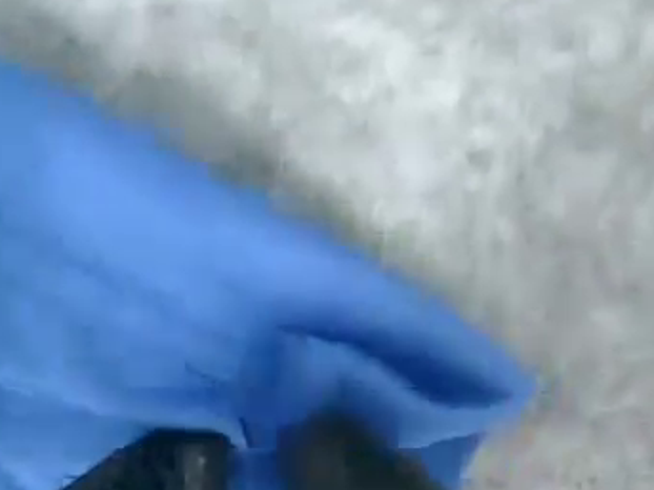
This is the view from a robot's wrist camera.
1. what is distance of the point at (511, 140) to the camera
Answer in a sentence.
The camera's distance to the point at (511, 140) comes out to 13.1 centimetres.
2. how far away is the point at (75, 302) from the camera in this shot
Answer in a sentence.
The depth of the point at (75, 302) is 12.5 centimetres.
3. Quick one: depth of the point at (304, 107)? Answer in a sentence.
The range from the camera to the point at (304, 107) is 12.7 centimetres.
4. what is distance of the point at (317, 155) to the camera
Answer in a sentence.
In camera coordinates, the point at (317, 155) has a depth of 12.9 centimetres.
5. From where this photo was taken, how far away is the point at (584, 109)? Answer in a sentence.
The distance between the lens and the point at (584, 109) is 13.1 centimetres.
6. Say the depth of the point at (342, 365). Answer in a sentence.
From the viewpoint of this photo, the point at (342, 365) is 12.3 centimetres away.
